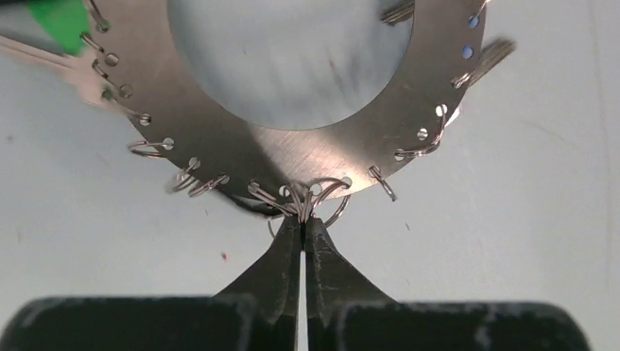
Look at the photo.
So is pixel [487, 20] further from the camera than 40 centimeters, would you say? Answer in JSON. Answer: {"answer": false}
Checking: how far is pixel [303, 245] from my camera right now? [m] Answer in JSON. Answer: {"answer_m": 0.118}
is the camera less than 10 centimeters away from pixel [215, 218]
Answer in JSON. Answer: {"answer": false}
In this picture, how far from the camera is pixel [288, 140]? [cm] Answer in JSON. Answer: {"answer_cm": 17.5}
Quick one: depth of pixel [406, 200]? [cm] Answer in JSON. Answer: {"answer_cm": 20.4}
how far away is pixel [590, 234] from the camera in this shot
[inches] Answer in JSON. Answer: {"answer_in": 8.8}
